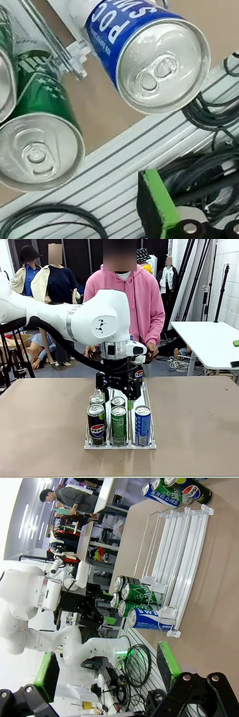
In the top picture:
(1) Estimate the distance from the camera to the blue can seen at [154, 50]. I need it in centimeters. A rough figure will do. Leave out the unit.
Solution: 16
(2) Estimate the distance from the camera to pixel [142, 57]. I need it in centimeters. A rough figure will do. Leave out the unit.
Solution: 16
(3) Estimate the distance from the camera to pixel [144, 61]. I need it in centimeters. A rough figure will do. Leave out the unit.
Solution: 16
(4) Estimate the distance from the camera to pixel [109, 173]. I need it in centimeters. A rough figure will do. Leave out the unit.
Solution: 57
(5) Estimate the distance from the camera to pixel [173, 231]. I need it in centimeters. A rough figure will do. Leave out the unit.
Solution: 11
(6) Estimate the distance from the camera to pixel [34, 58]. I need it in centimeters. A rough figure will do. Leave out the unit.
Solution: 21
